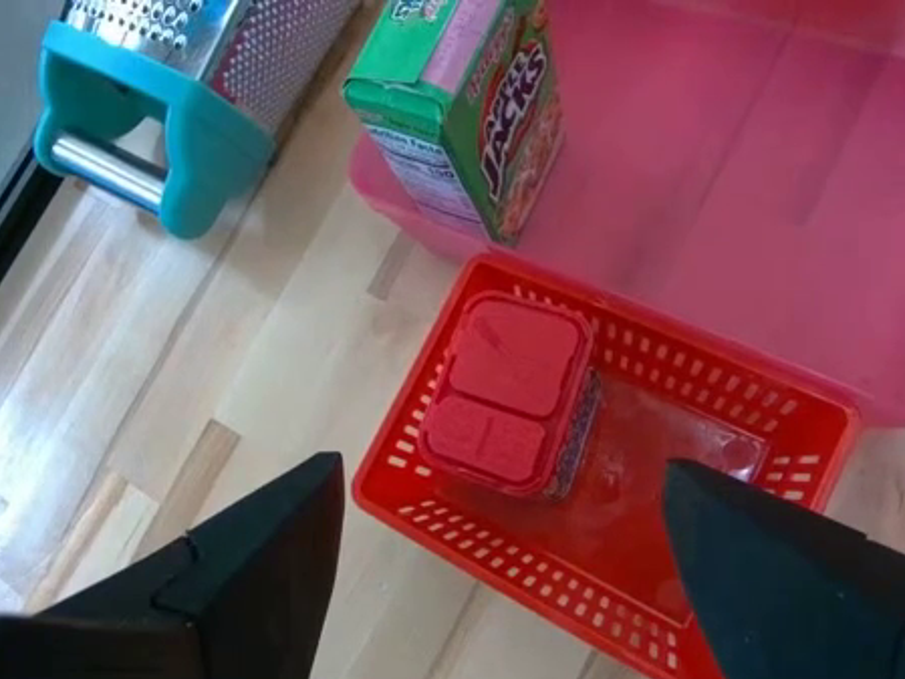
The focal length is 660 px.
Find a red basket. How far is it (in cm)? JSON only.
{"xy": [740, 434], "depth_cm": 27.3}
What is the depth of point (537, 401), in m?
0.217
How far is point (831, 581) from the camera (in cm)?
6.7
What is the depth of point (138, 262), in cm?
38.0
